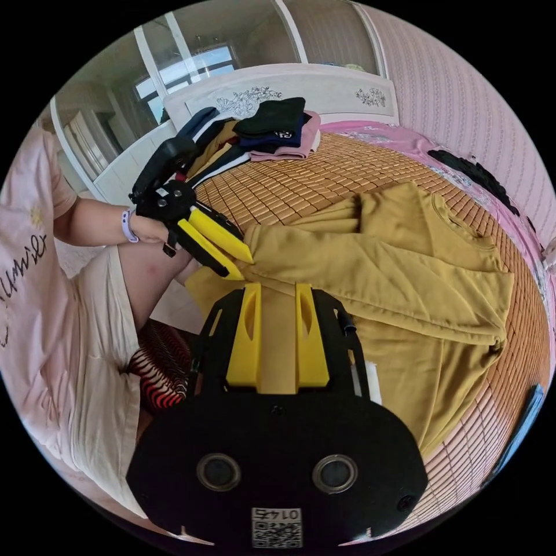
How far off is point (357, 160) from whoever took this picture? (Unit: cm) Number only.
45.2
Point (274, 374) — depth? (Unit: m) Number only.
0.187
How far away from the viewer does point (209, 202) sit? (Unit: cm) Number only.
46.5
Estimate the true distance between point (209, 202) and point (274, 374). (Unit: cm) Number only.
51.9
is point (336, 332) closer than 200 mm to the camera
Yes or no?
yes
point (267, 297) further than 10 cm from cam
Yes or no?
yes
